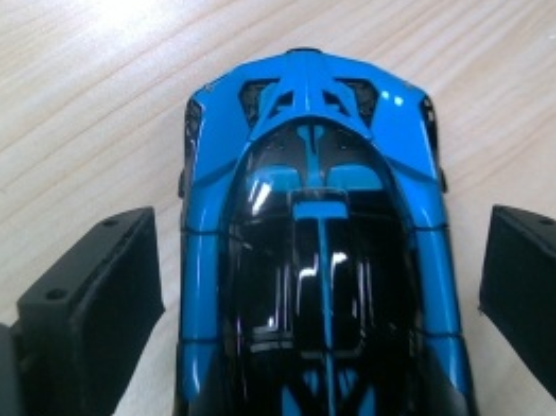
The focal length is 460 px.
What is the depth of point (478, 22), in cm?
16.7
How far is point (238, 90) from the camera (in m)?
0.129
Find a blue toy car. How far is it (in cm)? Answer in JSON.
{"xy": [323, 368], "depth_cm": 8.8}
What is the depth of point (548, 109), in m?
0.151
